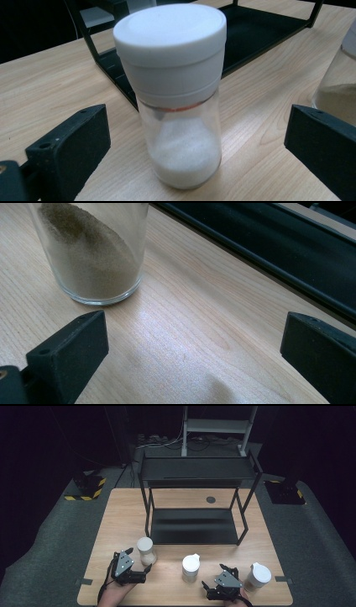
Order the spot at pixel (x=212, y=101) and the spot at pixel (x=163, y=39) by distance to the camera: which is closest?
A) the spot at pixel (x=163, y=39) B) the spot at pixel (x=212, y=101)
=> A
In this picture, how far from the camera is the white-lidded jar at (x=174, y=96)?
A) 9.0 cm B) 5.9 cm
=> A
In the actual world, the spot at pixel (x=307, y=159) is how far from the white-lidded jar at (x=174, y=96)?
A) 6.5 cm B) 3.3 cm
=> A
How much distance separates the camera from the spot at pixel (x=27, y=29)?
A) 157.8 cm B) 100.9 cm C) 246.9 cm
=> A
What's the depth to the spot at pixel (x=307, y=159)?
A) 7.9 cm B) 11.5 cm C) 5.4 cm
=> A
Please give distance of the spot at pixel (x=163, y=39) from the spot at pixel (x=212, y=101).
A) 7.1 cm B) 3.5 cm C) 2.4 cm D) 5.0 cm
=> D
